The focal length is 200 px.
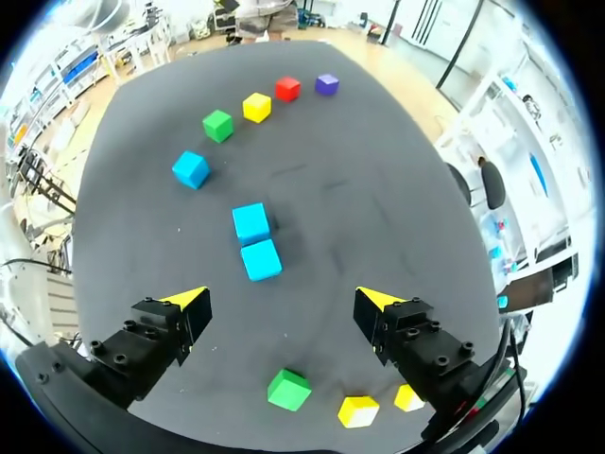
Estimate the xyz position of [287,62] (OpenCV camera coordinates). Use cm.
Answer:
(-0.5, -36.4, 35.6)

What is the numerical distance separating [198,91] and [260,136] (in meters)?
0.193

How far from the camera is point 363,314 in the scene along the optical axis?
0.292 ft

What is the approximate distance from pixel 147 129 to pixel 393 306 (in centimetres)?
40.0

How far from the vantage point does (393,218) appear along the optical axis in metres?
0.234

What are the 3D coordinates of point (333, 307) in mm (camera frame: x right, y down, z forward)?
(45, 91, 190)

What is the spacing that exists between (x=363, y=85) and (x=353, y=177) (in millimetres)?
272

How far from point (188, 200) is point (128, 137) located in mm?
216

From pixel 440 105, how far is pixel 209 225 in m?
3.036

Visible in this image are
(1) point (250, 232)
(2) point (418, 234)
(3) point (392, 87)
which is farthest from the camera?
(3) point (392, 87)

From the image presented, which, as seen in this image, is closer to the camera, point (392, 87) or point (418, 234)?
point (418, 234)

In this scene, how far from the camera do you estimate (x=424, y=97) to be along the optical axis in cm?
173.6

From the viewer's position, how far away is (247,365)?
160 mm

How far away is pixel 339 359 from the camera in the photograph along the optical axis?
0.169 meters

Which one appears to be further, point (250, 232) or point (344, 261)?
point (344, 261)

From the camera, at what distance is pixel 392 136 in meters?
0.291

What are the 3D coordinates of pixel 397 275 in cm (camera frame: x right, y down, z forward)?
(12.8, 6.6, 20.7)

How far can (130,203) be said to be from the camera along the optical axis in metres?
0.209

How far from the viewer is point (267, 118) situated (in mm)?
276

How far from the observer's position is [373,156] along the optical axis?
0.268m

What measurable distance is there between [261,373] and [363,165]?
0.933 ft

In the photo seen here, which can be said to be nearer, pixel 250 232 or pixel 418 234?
pixel 250 232

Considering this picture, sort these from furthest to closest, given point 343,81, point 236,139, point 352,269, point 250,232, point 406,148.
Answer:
point 343,81 → point 406,148 → point 236,139 → point 352,269 → point 250,232
